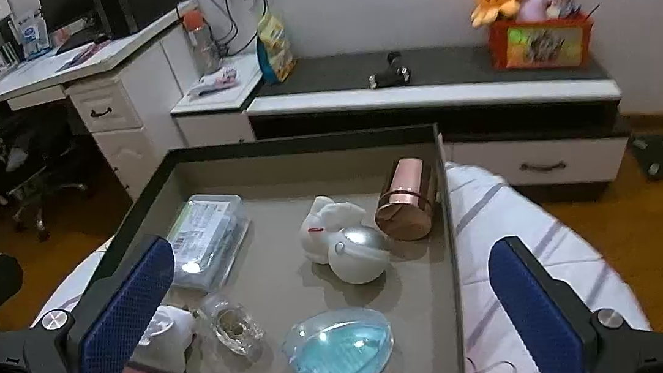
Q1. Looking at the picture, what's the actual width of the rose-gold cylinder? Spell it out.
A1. four centimetres

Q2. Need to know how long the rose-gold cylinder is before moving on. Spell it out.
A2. seven centimetres

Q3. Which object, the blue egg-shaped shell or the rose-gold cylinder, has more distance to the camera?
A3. the rose-gold cylinder

